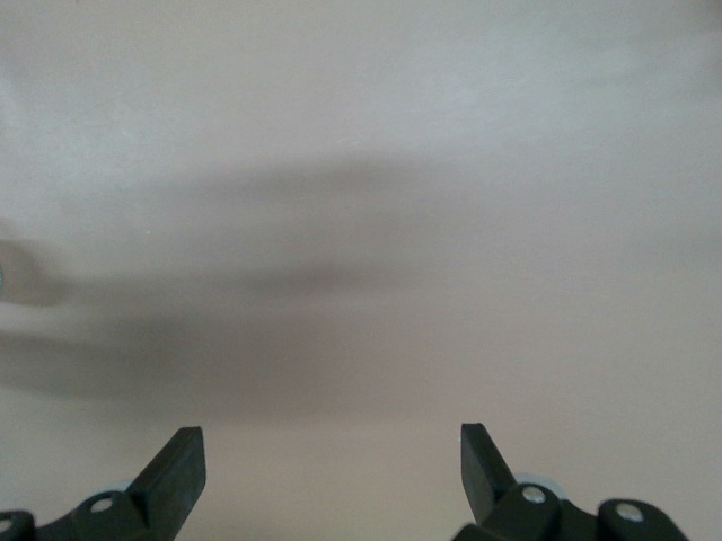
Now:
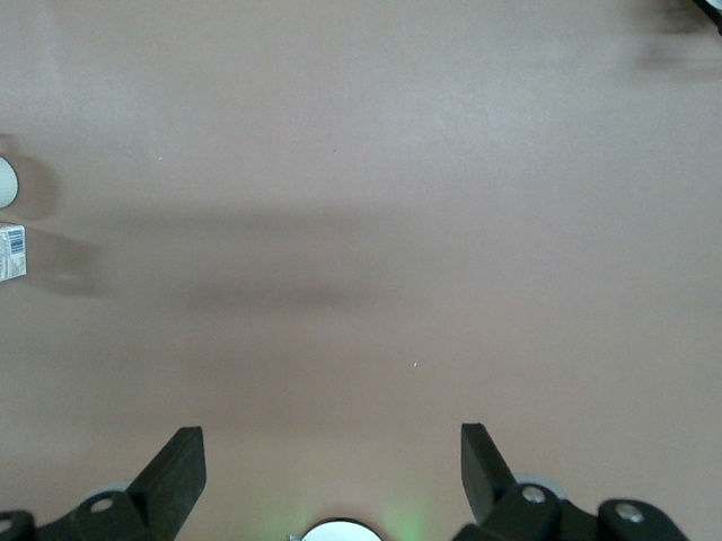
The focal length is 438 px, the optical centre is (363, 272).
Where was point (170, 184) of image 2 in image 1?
[163, 260]
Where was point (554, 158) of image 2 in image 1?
[618, 197]
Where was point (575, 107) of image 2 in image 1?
[644, 132]
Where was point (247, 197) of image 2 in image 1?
[250, 269]
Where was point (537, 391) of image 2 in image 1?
[609, 464]
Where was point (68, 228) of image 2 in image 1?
[60, 314]
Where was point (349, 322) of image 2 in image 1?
[380, 399]
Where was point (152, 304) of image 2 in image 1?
[160, 390]
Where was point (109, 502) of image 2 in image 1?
on the gripper
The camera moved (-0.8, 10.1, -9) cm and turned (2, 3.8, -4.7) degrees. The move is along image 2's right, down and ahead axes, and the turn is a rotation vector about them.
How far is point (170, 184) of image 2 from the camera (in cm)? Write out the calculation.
In image 1: (163, 260)
Lens distortion: small
With the camera's turn undone = (163, 260) rotated by (-2, -3.8, 4.7) degrees = (128, 257)
Disparity in y = 257 − 184 = 73 px
Pixels from centre = 257 − 272 = -15 px
Depth = (focal length × move down − pixels from centre × move ahead) ÷ disparity = (438 × 10.1 − (-15) × (-9)) ÷ 73 = (4423.8 − 135) ÷ 73 = 4288.8 ÷ 73 = 58.8 cm
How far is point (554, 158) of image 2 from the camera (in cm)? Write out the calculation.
In image 1: (618, 197)
Lens distortion: small
With the camera's turn undone = (618, 197) rotated by (-2, -3.8, 4.7) degrees = (584, 234)
Disparity in y = 234 − 158 = 76 px
Pixels from centre = 234 − 272 = -38 px
Depth = (focal length × move down − pixels from centre × move ahead) ÷ disparity = (438 × 10.1 − (-38) × (-9)) ÷ 76 = (4423.8 − 342) ÷ 76 = 4081.8 ÷ 76 = 53.7 cm
